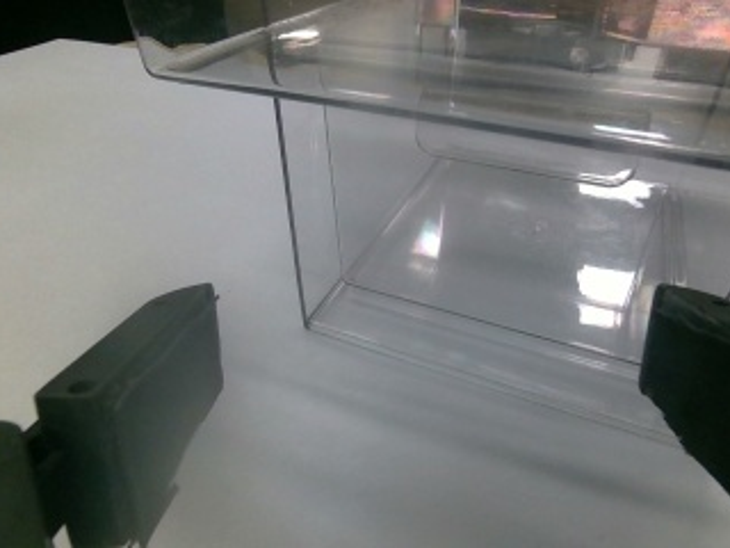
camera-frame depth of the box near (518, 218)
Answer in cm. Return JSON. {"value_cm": 26.7}
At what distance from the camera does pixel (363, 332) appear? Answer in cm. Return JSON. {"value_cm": 20.5}
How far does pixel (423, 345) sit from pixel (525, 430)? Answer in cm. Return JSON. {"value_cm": 5.0}
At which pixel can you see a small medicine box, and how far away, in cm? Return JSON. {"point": null, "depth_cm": null}
